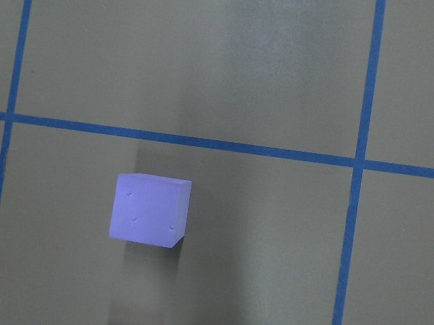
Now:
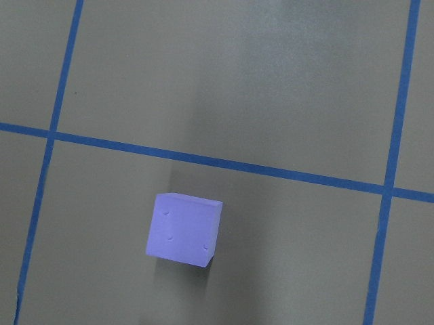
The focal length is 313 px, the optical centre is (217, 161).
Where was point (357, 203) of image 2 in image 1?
[328, 177]
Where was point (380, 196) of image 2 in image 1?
[352, 168]
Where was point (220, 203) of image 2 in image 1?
[189, 182]
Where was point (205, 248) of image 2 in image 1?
[171, 228]
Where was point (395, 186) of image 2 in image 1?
[366, 158]
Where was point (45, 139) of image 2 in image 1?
[3, 122]
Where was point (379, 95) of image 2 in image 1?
[349, 65]
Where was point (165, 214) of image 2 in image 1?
[128, 195]
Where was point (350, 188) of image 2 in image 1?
[321, 162]
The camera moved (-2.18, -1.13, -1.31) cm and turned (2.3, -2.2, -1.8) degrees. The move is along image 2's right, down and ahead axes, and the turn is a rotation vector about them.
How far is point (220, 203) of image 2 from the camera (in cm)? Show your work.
Match in image 1: (189, 182)
Lens distortion: small
Without the rotation = (189, 182) rotated by (-2.3, 2.2, 1.8) degrees = (200, 194)
Parallax in x = 200 − 220 = -20 px
Pixels from centre = 200 − 217 = -17 px
Depth = (focal length × move right − pixels from centre × move ahead) / parallax = (313 × (-2.18) − (-17) × (-1.31)) / (-20) = (-682.34 − 22.27) / (-20) = -704.61 / (-20) = 35.2 cm
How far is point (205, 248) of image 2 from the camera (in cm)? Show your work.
Match in image 1: (171, 228)
Lens distortion: small
Without the rotation = (171, 228) rotated by (-2.3, 2.2, 1.8) degrees = (181, 240)
Parallax in x = 181 − 205 = -24 px
Pixels from centre = 181 − 217 = -36 px
Depth = (focal length × move right − pixels from centre × move ahead) / parallax = (313 × (-2.18) − (-36) × (-1.31)) / (-24) = (-682.34 − 47.16) / (-24) = -729.5 / (-24) = 30.4 cm
